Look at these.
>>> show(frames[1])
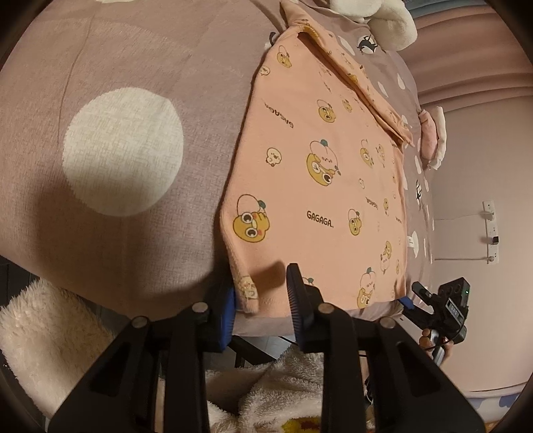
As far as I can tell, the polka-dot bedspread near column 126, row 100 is 0.072 metres from the camera.
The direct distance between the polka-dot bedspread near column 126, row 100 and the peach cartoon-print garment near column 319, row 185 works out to 0.141 metres.
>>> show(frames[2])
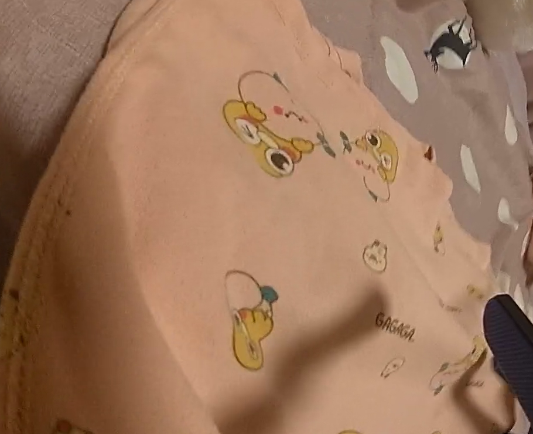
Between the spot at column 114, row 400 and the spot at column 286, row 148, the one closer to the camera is the spot at column 114, row 400.
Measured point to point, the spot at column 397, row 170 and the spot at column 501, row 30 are 0.355 metres apart.
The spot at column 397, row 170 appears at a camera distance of 0.200 metres.
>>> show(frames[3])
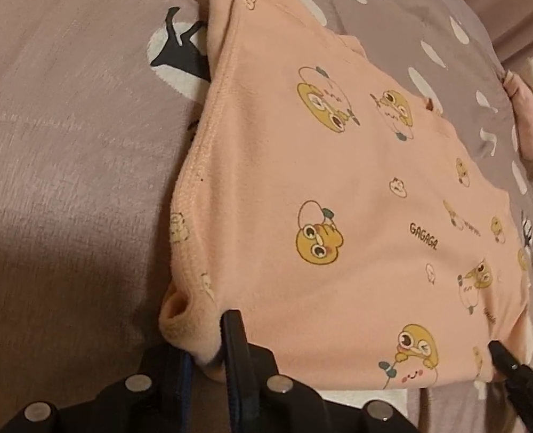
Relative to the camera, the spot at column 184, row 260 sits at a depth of 0.095 metres.
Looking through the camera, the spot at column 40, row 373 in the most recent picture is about 0.069 metres away.
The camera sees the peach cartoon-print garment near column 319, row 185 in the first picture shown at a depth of 0.152 metres.
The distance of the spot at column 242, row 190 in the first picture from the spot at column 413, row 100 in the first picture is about 0.929 metres.
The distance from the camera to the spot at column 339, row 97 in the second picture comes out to 0.174 metres.
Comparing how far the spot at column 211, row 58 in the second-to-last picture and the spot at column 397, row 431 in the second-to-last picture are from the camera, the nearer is the spot at column 211, row 58 in the second-to-last picture.
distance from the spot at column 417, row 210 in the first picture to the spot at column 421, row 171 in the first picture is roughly 0.317 metres
